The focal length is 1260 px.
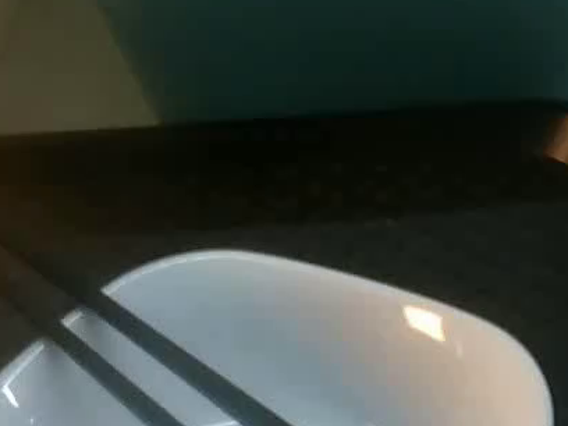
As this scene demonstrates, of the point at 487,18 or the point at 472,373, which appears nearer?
the point at 472,373

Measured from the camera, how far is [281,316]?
33.0 cm

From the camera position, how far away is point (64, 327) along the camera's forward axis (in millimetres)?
335

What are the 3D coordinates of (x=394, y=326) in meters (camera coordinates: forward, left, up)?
(0.315, -0.028, -0.028)

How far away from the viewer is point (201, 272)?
337mm

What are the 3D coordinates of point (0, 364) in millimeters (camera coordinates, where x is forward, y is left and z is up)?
(352, 75, -41)

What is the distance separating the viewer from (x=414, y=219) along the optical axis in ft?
1.243

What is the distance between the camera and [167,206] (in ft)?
1.311

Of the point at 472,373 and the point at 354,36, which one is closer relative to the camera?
the point at 472,373

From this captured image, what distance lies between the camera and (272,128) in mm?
424

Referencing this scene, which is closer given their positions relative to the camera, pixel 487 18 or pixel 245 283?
pixel 245 283

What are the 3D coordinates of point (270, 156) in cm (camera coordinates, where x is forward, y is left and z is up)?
(41.4, 0.4, 1.8)

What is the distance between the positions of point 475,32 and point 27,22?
194mm

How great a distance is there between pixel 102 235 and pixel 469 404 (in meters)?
0.146

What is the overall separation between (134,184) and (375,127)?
80 mm

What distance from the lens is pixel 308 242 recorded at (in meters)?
0.377

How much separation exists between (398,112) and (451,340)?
14.0 centimetres

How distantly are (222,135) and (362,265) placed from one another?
0.265 ft

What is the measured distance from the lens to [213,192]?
0.402 meters

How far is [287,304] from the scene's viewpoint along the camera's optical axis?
0.331 meters

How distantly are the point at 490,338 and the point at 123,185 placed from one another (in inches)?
6.19
